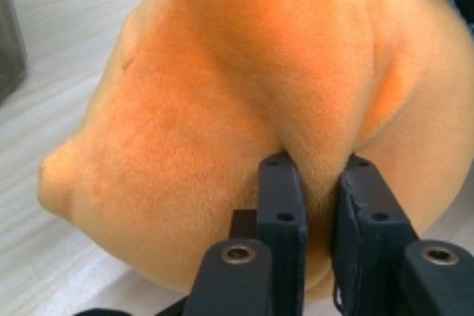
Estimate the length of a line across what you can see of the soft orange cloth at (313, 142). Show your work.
Actual size ~ 11.0 cm
Edges: (123, 29), (437, 217)
Apparent size = sqrt((437 - 123)**2 + (217 - 29)**2) = 366 px
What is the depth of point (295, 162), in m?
0.10
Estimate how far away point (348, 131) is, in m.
0.09
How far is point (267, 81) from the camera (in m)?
0.09
